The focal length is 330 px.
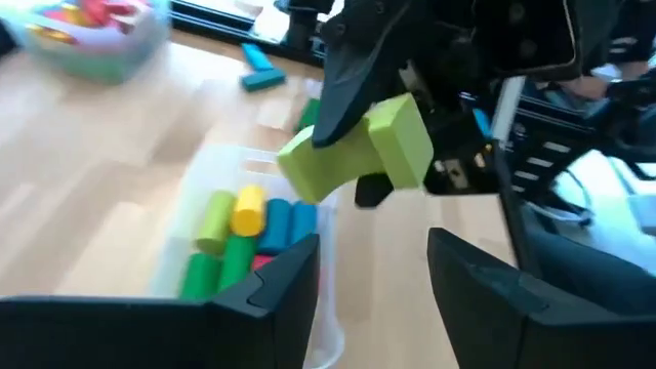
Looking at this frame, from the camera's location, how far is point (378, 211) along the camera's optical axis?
1.374ft

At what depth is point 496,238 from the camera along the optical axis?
0.437m

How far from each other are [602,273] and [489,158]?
1.951 ft

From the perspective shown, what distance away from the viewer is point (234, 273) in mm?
295

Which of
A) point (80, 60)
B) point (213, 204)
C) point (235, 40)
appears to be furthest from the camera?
point (235, 40)

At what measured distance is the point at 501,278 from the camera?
0.226ft

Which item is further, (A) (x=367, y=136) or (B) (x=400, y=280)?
(B) (x=400, y=280)

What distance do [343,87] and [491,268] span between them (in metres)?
0.100

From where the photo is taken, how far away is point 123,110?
43.2 cm

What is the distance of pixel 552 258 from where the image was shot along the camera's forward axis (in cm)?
60.8

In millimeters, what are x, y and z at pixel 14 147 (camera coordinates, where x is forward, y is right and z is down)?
(361, -348, -45)

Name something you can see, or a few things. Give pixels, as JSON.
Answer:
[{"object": "clear bin", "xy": [206, 195]}]

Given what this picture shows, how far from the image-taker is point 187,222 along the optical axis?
351 mm

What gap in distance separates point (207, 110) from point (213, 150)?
8.1 centimetres

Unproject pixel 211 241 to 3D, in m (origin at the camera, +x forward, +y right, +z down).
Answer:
(0.311, -0.112, 0.050)

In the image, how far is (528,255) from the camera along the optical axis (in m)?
0.422

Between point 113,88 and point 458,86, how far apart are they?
46.6cm

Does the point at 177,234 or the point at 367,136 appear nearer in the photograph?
the point at 367,136
